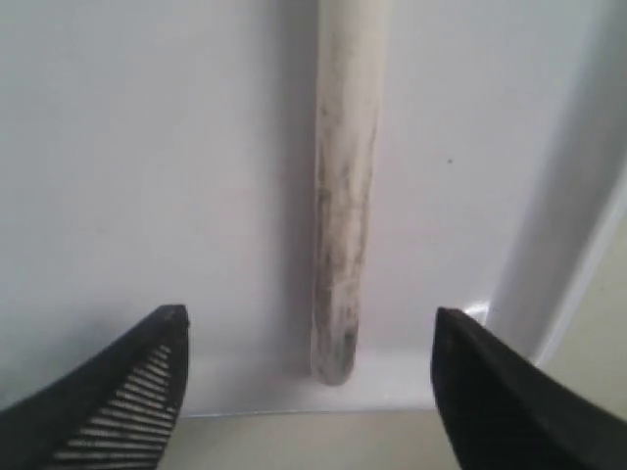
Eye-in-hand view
Could you estimate how far pixel <54, 421> is from the camera? [cm] Format: JSON -> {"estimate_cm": 6.8}
Let me know the depth of pixel <477, 379>. [cm] Format: JSON -> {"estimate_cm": 9.4}
Find the distance between pixel <119, 19> and the camera. [cm] Format: JSON -> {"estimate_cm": 10.4}
In the actual world, pixel <552, 325> is how far from pixel <555, 332>? [cm] Format: JSON -> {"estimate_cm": 0.5}
Of pixel <608, 235> and pixel <328, 154>, which sits deeper in the scene? Format: JSON -> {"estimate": "pixel <608, 235>"}
